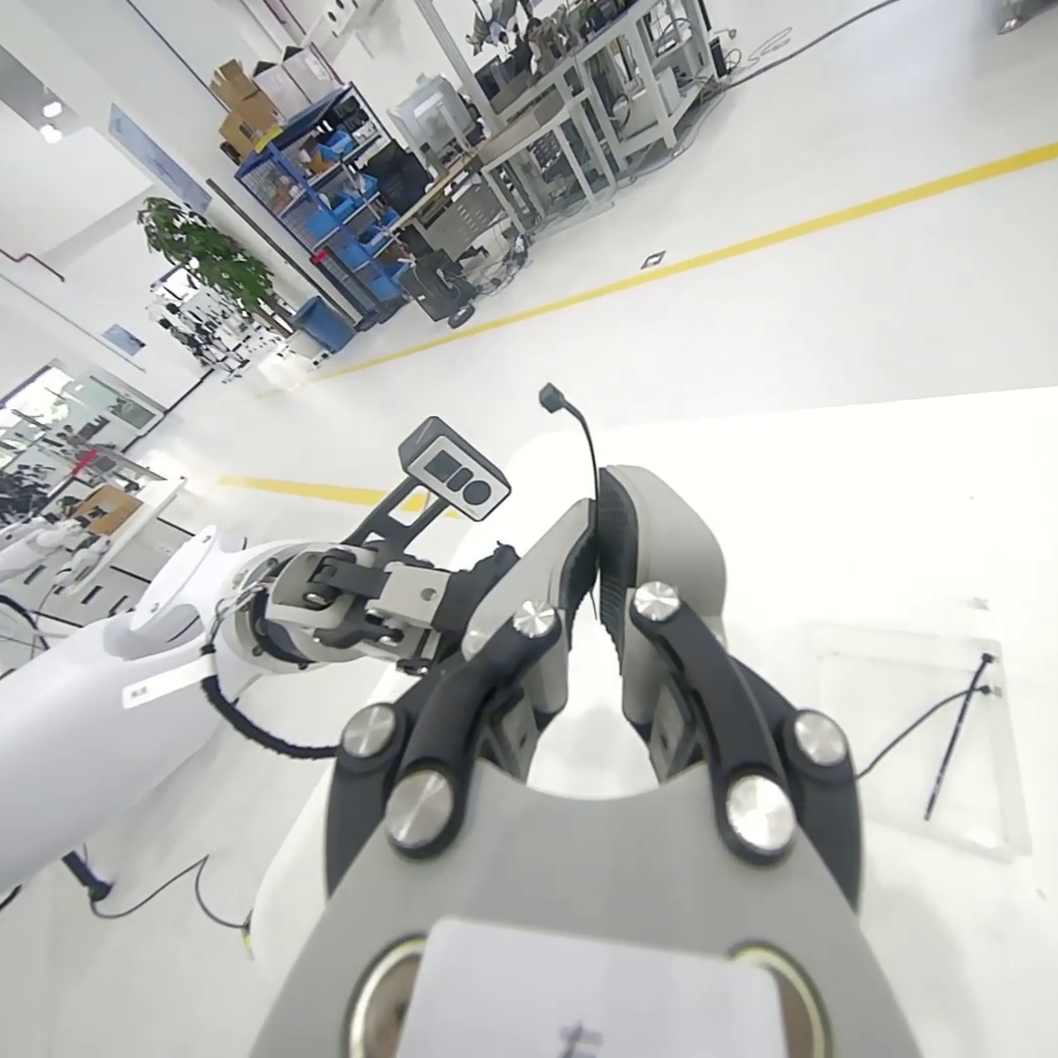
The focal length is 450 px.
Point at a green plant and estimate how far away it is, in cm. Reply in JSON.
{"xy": [179, 232], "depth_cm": 422.3}
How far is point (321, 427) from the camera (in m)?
3.719
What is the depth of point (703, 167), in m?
2.873
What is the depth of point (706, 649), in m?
0.079
